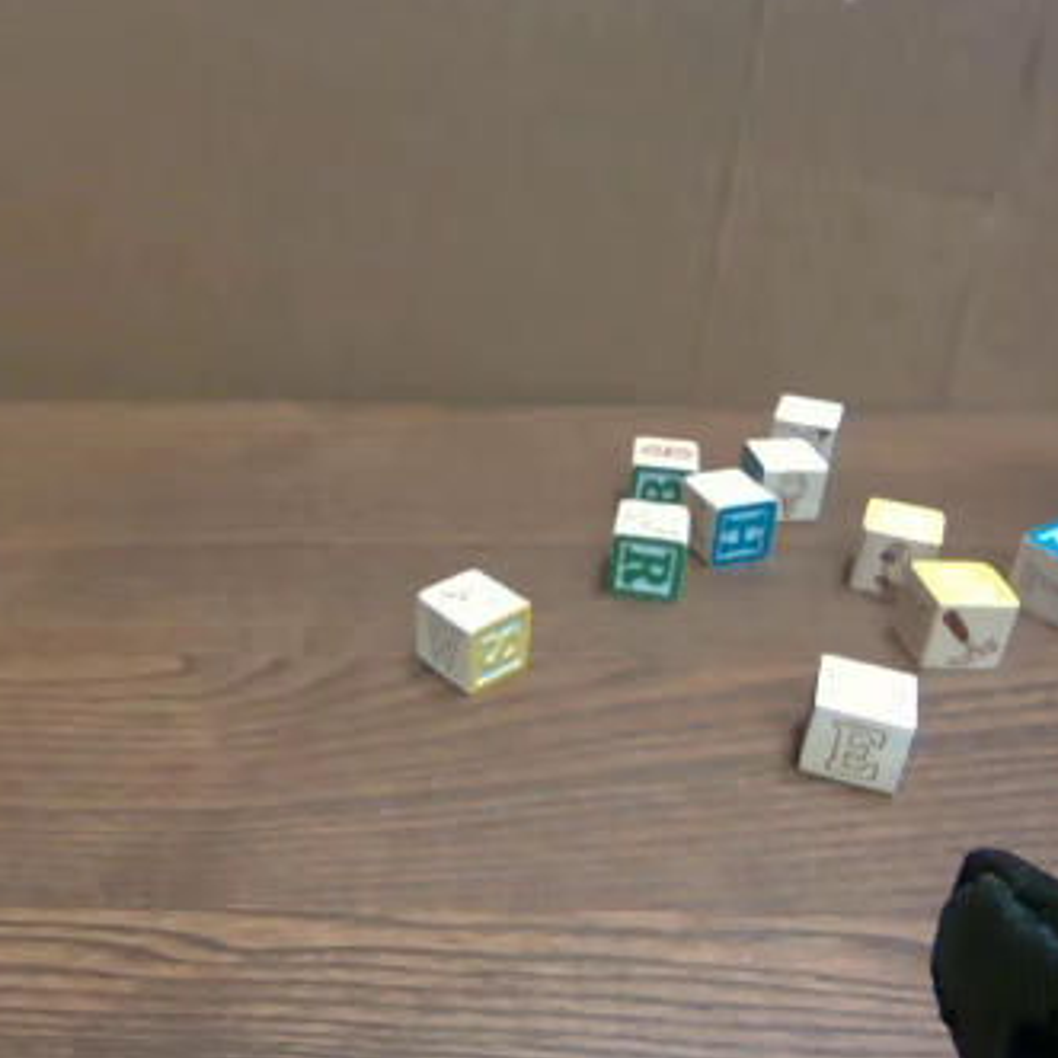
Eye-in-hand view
Question: Left or right: which way does the cream cube at (x=902, y=525) travel to reach the white printed cube at (x=468, y=612) in this shot?
A) left
B) right
Answer: A) left

Question: Does the white printed cube at (x=468, y=612) have a width smaller than 20 millimeters?
A) No
B) Yes
Answer: A) No

